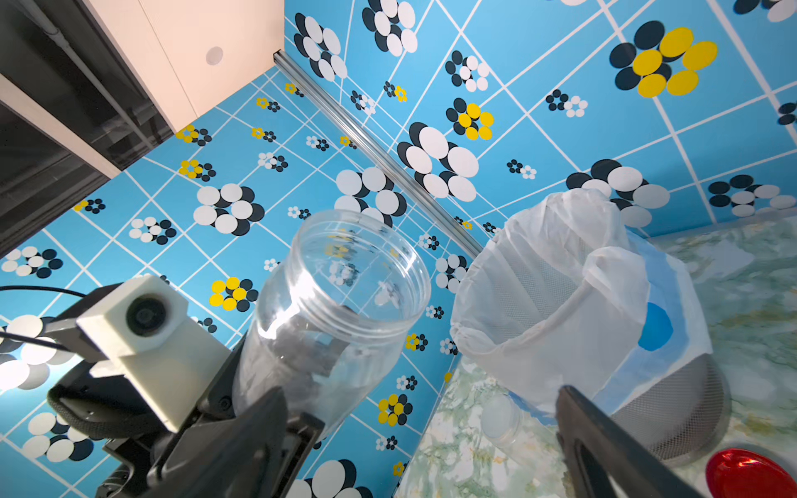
To place the red lid at the white bag seen at (546,325), the robot would have to move it horizontally to the left in the image.
In image terms, the vertical direction the white bag seen at (546,325) must move to reach the red lid is down.
